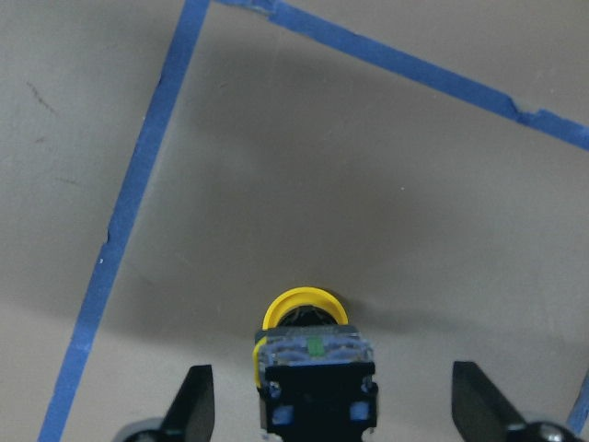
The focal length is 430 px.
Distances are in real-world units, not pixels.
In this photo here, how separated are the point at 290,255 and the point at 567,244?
0.446 feet

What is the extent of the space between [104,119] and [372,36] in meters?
0.126

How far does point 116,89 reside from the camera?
18.8 cm

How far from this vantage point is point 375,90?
0.195 metres

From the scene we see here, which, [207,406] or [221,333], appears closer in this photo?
[207,406]

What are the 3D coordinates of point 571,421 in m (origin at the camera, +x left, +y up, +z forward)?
(-0.140, -0.103, 0.217)

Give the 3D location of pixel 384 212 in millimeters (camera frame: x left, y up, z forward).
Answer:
(-40, 4, 201)

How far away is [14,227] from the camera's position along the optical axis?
19.1cm

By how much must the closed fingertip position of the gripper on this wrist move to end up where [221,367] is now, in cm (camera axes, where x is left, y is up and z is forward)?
(4.9, -1.2, 4.2)

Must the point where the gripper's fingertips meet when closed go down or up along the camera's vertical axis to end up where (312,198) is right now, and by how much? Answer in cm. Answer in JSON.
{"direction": "up", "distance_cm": 6.9}

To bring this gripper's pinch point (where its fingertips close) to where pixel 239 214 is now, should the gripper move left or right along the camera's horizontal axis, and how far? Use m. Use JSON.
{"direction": "left", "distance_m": 0.039}

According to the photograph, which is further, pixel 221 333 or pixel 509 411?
pixel 221 333

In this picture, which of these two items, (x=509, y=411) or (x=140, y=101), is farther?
(x=140, y=101)

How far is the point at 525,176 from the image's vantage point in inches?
8.02

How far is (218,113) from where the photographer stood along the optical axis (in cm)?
19.2

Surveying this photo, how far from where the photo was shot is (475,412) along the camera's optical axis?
0.419 feet

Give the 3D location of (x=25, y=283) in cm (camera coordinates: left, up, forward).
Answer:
(12.4, -2.9, 19.3)

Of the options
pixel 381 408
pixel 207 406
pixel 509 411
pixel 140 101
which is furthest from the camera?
pixel 381 408

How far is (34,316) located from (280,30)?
17.1 centimetres

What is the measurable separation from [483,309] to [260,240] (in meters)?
0.114

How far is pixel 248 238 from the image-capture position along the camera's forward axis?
198 millimetres

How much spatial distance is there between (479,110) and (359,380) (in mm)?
137

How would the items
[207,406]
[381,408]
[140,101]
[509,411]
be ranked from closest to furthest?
[509,411]
[207,406]
[140,101]
[381,408]

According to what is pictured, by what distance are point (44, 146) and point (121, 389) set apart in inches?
4.60

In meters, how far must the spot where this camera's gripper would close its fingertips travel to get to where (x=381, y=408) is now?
0.066

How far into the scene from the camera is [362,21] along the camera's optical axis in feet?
0.631

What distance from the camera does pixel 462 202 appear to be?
0.203m
